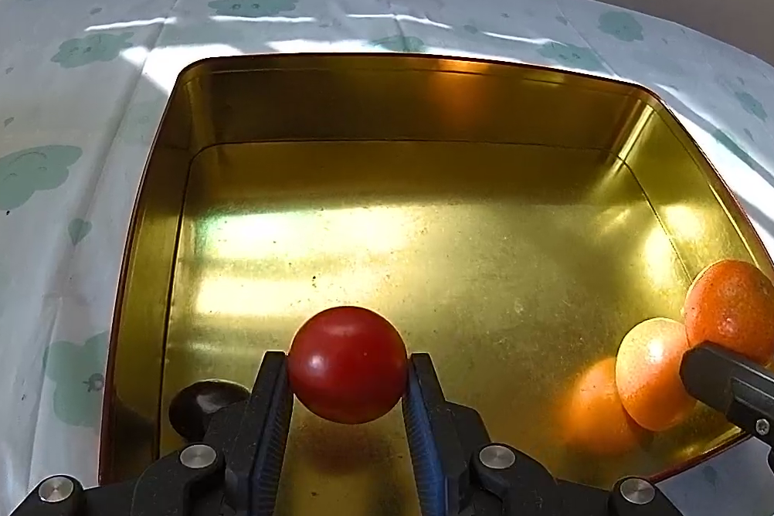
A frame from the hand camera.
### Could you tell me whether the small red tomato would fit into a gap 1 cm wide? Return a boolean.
false

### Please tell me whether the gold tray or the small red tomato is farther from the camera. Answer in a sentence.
The gold tray is further away.

